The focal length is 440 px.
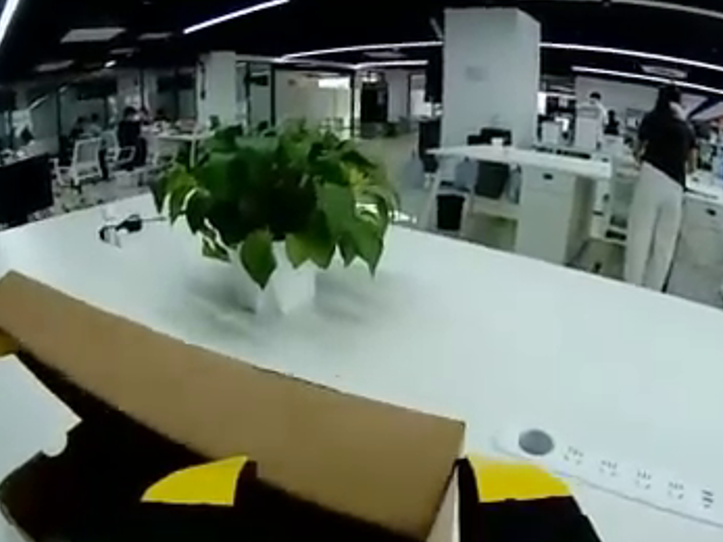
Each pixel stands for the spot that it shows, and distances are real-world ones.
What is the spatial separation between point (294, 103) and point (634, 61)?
4925mm

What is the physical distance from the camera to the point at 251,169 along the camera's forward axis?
1.780 feet

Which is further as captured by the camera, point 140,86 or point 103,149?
point 140,86

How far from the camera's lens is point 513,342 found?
2.012 feet

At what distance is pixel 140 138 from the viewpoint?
17.842 ft

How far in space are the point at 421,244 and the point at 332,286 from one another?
0.320 metres

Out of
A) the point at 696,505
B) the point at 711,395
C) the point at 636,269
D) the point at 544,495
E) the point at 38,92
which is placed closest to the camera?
the point at 544,495

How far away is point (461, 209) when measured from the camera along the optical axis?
3.909 metres

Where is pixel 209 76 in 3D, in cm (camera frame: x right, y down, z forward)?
(-215.3, -277.3, 555.1)

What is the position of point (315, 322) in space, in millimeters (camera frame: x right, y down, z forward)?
(-70, 78, 671)

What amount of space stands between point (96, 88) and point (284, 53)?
284.4 centimetres

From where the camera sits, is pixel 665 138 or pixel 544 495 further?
pixel 665 138

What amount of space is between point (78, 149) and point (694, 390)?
234.43 inches

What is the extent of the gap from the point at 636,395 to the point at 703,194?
2527 mm

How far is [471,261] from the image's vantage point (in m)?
0.931

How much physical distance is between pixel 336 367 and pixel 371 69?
580.1 centimetres

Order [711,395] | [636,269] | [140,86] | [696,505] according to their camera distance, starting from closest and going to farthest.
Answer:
[696,505], [711,395], [636,269], [140,86]

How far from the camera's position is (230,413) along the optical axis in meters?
0.128

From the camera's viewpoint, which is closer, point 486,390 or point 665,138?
point 486,390

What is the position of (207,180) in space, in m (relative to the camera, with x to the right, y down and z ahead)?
(-0.212, -0.125, 0.572)

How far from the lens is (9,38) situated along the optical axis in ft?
12.829

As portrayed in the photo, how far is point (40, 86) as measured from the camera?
461.4 centimetres

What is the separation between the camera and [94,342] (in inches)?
6.32
